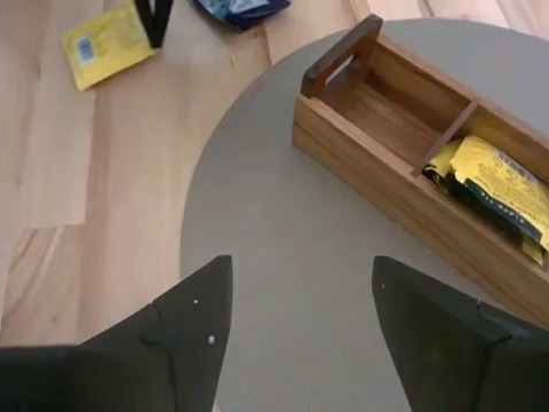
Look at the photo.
the spot at (235, 78) vs the spot at (261, 216) nearer = The spot at (261, 216)
the spot at (534, 270) z distance from camera = 181 mm
range to the spot at (25, 119) = 276 mm
the spot at (50, 132) depth (from camera) = 271 mm
d(the spot at (235, 78), the spot at (530, 49)) = 241 mm
